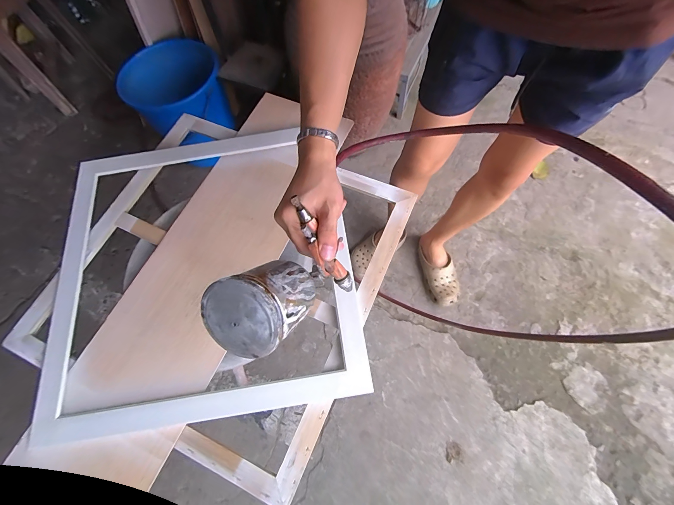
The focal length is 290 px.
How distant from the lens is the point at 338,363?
1.703 ft

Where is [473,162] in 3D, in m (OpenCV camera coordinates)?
(0.583, -0.382, 1.246)

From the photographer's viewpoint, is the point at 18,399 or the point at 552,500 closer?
the point at 552,500

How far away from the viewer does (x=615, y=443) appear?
832 millimetres

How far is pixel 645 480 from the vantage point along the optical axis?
0.805 metres

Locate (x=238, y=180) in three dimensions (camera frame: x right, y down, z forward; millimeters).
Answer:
(-218, -161, 653)

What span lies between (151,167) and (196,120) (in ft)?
0.538

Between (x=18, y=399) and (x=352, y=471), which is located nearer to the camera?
(x=352, y=471)

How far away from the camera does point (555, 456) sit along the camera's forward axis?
83.4 centimetres

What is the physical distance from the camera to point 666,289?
0.971 meters

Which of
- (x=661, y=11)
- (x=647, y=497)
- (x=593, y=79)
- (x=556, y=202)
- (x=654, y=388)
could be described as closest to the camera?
(x=661, y=11)

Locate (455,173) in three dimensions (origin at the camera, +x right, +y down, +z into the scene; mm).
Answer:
(499, -332, 1226)

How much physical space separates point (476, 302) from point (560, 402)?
36.9 cm

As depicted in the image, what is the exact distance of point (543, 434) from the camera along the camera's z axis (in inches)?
33.67

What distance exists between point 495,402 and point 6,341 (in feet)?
3.886

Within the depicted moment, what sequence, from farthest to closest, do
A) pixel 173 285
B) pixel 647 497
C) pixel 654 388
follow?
pixel 654 388 > pixel 647 497 > pixel 173 285

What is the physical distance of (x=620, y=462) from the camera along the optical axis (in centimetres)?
81.1

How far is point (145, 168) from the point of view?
26.61 inches

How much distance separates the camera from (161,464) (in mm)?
478

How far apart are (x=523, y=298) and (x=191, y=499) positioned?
3.934 ft

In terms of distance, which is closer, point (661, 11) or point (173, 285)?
point (661, 11)

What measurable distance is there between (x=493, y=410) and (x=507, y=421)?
0.042m
